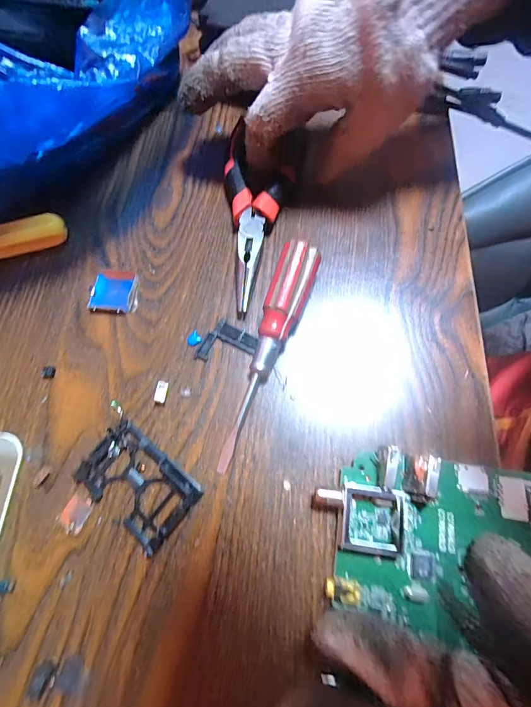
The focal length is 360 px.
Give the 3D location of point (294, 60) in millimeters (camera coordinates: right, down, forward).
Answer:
(16, -157, 194)

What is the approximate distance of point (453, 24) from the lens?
179mm

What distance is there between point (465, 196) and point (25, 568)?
55.5 cm

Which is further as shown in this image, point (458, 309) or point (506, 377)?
point (506, 377)

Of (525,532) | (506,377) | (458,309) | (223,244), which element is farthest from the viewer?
(506,377)

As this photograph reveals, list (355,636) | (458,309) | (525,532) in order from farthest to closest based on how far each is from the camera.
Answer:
(458,309) > (525,532) > (355,636)

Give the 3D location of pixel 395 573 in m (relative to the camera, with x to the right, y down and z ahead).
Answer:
(0.062, 0.106, 0.174)

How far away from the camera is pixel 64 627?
0.174m

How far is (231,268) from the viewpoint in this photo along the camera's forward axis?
0.245 m

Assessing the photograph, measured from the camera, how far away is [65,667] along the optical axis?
0.545 feet

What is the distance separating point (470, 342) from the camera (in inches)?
8.59

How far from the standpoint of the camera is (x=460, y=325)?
221 mm

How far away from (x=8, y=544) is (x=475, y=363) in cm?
27.5

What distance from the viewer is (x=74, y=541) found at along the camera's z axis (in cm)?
18.8

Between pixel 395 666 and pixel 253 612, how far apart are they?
0.219ft

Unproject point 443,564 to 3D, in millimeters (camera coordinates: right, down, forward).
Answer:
(86, 102, 174)

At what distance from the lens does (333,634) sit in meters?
0.144

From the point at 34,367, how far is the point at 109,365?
0.154ft

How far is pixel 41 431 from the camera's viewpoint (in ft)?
0.688

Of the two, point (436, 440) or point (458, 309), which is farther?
point (458, 309)

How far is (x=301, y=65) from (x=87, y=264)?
0.179 metres

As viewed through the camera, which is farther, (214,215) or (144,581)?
(214,215)

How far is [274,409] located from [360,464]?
5.5 cm
